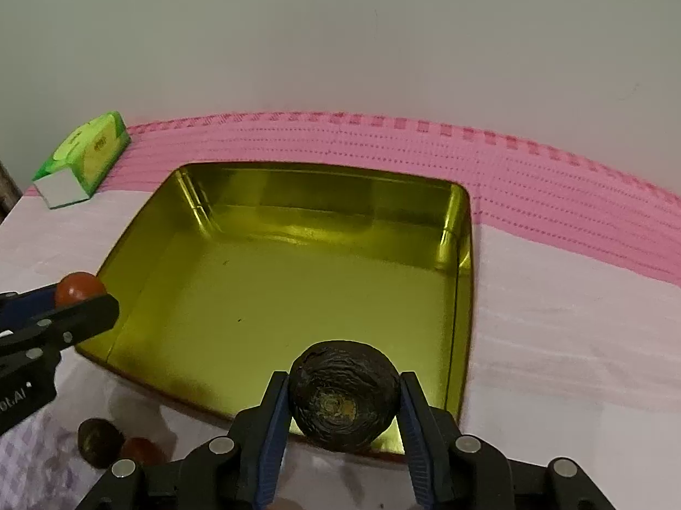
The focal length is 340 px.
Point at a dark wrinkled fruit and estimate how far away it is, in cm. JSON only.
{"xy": [343, 386], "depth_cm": 10.3}
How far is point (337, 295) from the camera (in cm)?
22.4
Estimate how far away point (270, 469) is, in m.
0.08
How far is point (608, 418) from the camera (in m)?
0.16
